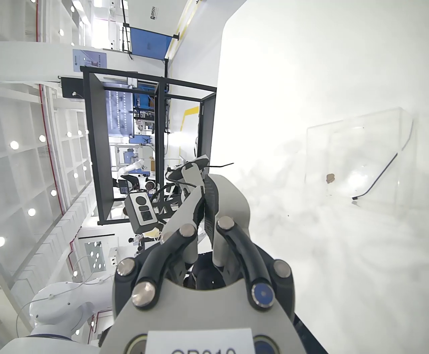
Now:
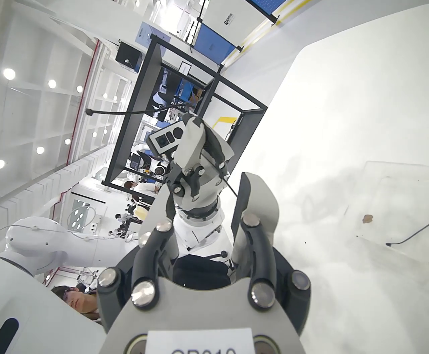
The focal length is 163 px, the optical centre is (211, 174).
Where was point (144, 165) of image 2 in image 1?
[133, 186]
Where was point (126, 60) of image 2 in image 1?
[74, 93]
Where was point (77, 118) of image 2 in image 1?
[52, 167]
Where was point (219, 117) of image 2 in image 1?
[184, 111]
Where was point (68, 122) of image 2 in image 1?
[45, 175]
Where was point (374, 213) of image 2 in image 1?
[334, 170]
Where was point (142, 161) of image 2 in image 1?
[130, 184]
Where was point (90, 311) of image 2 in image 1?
hidden
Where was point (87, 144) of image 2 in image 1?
[73, 187]
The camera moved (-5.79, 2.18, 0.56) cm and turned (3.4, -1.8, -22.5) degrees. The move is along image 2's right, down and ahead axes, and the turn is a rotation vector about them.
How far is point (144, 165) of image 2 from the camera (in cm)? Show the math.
Match in image 1: (133, 186)
Lens distortion: small
Corrected for the turn = (133, 186) rotated by (-3.4, 1.8, 22.5) degrees = (139, 166)
Shift in x = 139 - 144 = -5 px, too small to triangulate
Estimated depth: about 258.0 cm
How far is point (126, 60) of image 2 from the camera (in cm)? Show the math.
Match in image 1: (74, 93)
Lens distortion: too large to triangulate
Estimated depth: about 332.0 cm
